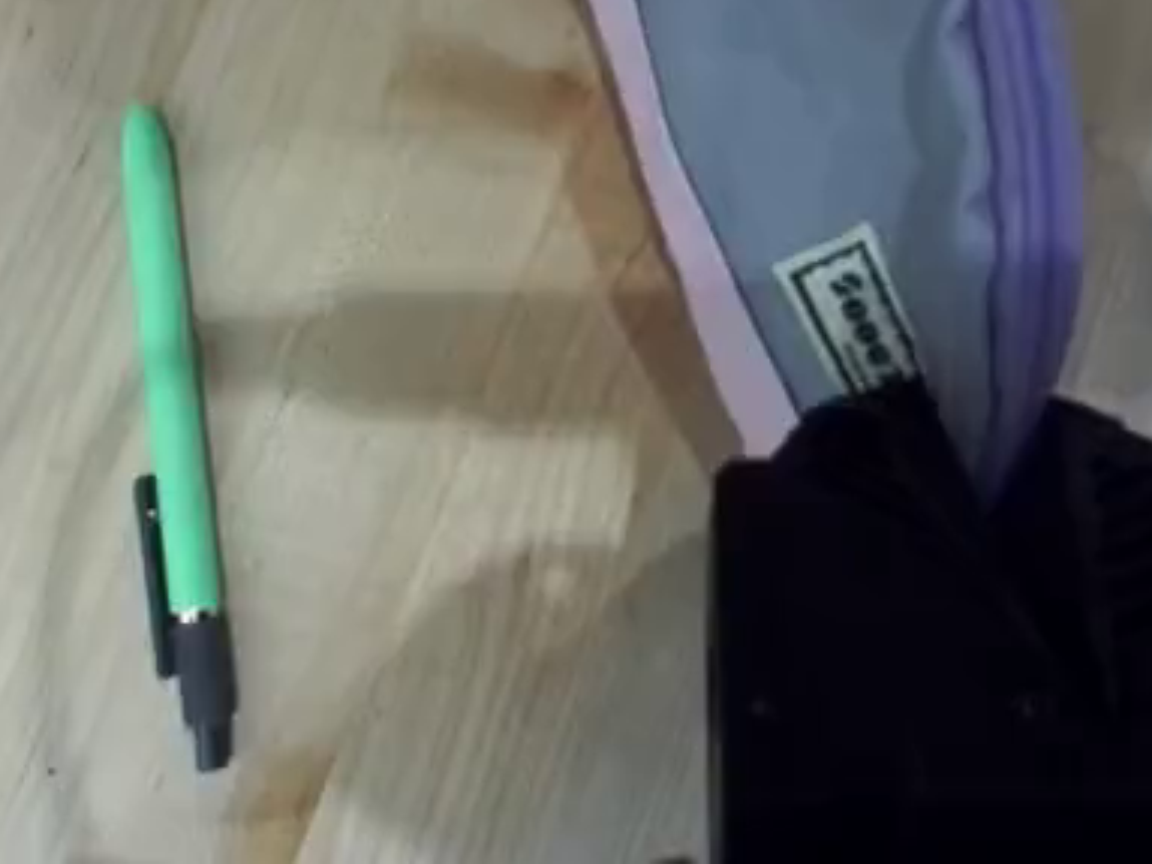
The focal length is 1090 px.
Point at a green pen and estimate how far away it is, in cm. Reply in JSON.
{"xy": [175, 428], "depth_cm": 24.0}
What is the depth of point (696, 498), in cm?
25.7
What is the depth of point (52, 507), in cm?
24.1
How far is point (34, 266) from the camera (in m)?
0.246
